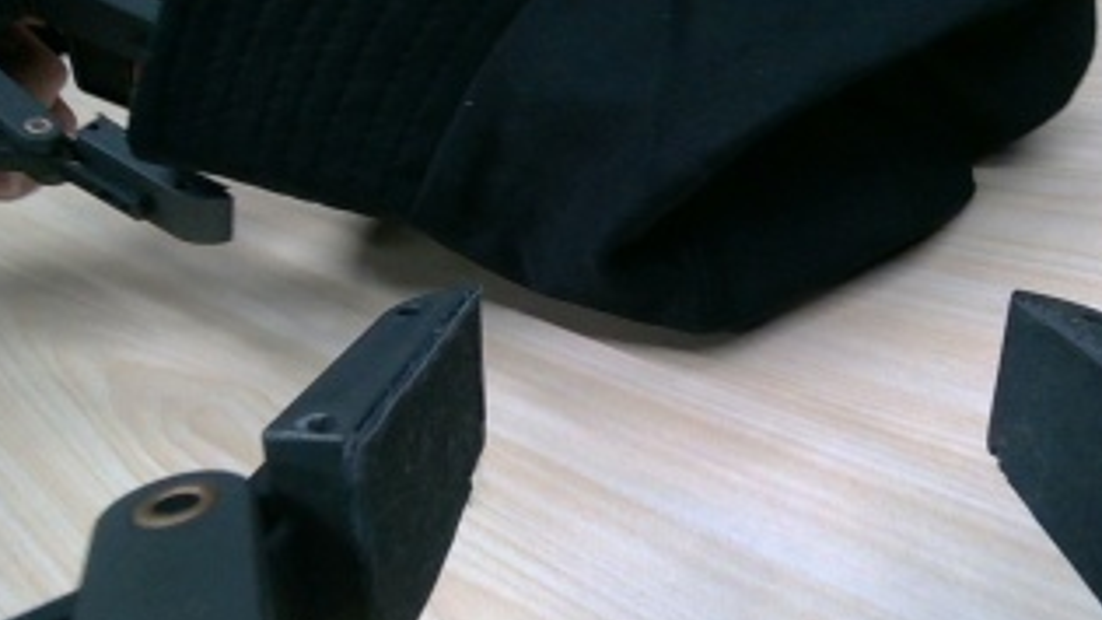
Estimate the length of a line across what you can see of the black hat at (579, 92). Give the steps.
Real span ~ 26.0 cm
Opposite edges: (141, 92), (1068, 92)
Span in the image = 1068 - 141 = 927 px
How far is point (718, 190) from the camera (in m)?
0.20
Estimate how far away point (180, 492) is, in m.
0.06
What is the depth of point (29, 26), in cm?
24.3
